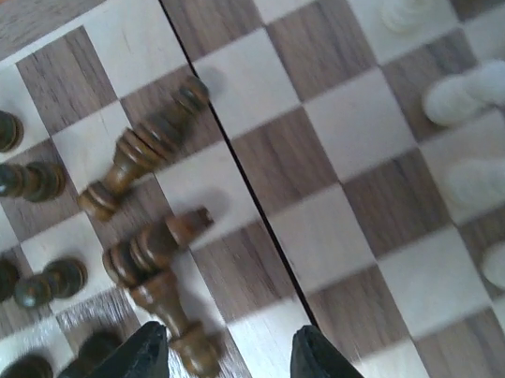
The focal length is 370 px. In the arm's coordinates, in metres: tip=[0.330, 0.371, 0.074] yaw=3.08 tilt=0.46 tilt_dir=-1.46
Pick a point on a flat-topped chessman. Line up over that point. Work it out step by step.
Flat-topped chessman: pixel (150, 145)
Going straight down, the gripper lands at: (243, 301)
Error right in the image ~ -0.027 m
Error up in the image ~ 0.054 m
Image right, in the arm's axes = (cos(yaw), sin(yaw)) = (cos(3.08), sin(3.08)) = (-0.998, 0.062)
Image up, in the arm's axes = (-sin(yaw), cos(yaw)) = (-0.062, -0.998)
Move = error right * image right + error up * image up = -0.027 * (-0.998, 0.062) + 0.054 * (-0.062, -0.998) = (0.024, -0.056) m
Goal = tip + move = (0.330, 0.371) + (0.024, -0.056) = (0.354, 0.315) m
Length of the move = sqrt(0.024**2 + (-0.056)**2) = 0.061 m
Lined up to begin with (within 0.02 m)? 0.061 >= 0.02, so no
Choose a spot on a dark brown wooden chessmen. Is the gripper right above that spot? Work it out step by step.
Dark brown wooden chessmen: pixel (63, 277)
Going straight down, the gripper lands at: (243, 301)
Error right in the image ~ -0.061 m
Error up in the image ~ 0.011 m
Image right, in the arm's axes = (cos(yaw), sin(yaw)) = (cos(3.08), sin(3.08)) = (-0.998, 0.062)
Image up, in the arm's axes = (-sin(yaw), cos(yaw)) = (-0.062, -0.998)
Move = error right * image right + error up * image up = -0.061 * (-0.998, 0.062) + 0.011 * (-0.062, -0.998) = (0.060, -0.015) m
Goal = tip + move = (0.330, 0.371) + (0.060, -0.015) = (0.390, 0.356) m
Length of the move = sqrt(0.060**2 + (-0.015)**2) = 0.062 m
Lined up (within 0.02 m)? 0.062 >= 0.02, so no
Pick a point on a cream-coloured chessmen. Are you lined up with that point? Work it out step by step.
Cream-coloured chessmen: pixel (456, 96)
Going straight down, the gripper lands at: (243, 301)
Error right in the image ~ 0.068 m
Error up in the image ~ 0.067 m
Image right, in the arm's axes = (cos(yaw), sin(yaw)) = (cos(3.08), sin(3.08)) = (-0.998, 0.062)
Image up, in the arm's axes = (-sin(yaw), cos(yaw)) = (-0.062, -0.998)
Move = error right * image right + error up * image up = 0.068 * (-0.998, 0.062) + 0.067 * (-0.062, -0.998) = (-0.072, -0.063) m
Goal = tip + move = (0.330, 0.371) + (-0.072, -0.063) = (0.258, 0.308) m
Length of the move = sqrt((-0.072)**2 + (-0.063)**2) = 0.096 m
Lined up (within 0.02 m)? 0.096 >= 0.02, so no
